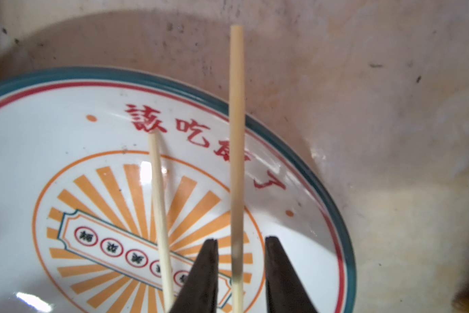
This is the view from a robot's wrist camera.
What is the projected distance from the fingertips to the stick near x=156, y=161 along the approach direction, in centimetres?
2.4cm
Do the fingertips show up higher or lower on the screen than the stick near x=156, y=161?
lower
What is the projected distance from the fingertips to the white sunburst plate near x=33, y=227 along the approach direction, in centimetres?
2.5cm
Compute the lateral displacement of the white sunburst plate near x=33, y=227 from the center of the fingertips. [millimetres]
112mm left
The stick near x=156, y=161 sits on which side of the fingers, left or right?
left
